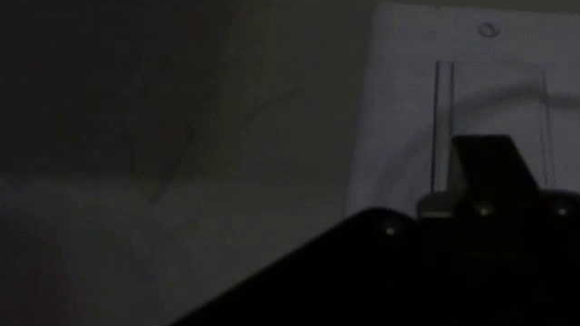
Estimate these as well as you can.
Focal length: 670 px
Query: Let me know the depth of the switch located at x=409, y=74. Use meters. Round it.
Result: Approx. 0.21 m
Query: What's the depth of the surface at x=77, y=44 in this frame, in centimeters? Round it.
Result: Approx. 23 cm
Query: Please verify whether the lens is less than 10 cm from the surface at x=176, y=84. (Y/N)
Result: N
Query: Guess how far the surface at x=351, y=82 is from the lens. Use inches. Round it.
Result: Approx. 8 in
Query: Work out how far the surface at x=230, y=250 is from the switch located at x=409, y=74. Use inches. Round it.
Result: Approx. 3 in
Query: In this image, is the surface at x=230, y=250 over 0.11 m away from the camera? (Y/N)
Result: Y
